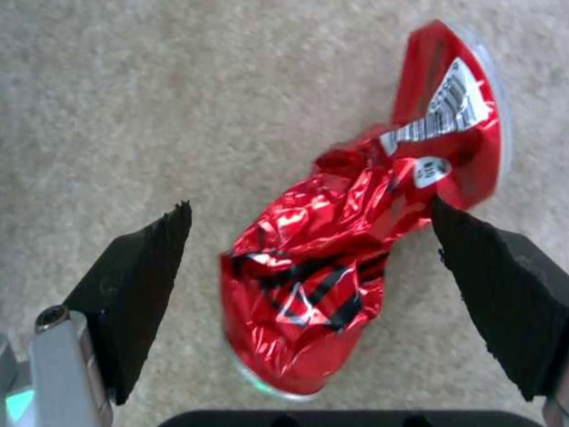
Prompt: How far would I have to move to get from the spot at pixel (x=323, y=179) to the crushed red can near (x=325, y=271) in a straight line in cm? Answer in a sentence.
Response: The spot at pixel (x=323, y=179) and the crushed red can near (x=325, y=271) are 3.0 cm apart.

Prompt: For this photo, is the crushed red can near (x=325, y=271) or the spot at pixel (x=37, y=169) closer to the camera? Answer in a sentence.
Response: Checking the crushed red can near (x=325, y=271) against the spot at pixel (x=37, y=169), the one with less depth is the crushed red can near (x=325, y=271).

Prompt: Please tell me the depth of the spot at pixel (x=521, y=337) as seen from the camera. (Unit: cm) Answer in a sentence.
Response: The distance between the lens and the spot at pixel (x=521, y=337) is 7.9 cm.

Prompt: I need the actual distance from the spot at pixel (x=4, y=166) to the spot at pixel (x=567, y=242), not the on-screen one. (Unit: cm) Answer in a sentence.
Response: In the real scene, the spot at pixel (x=4, y=166) and the spot at pixel (x=567, y=242) are separated by 35.3 cm, point to point.

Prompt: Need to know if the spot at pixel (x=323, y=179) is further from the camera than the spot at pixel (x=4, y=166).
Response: No

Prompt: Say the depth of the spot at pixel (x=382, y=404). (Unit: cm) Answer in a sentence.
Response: From where the picture was taken, the spot at pixel (x=382, y=404) is about 14.4 cm away.

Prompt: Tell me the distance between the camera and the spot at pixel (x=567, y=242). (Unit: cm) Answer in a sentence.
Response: The spot at pixel (x=567, y=242) is at a depth of 12.8 cm.

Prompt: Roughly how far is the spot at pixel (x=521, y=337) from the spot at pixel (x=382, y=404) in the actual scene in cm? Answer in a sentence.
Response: Measured point to point, the spot at pixel (x=521, y=337) and the spot at pixel (x=382, y=404) are 8.1 cm apart.

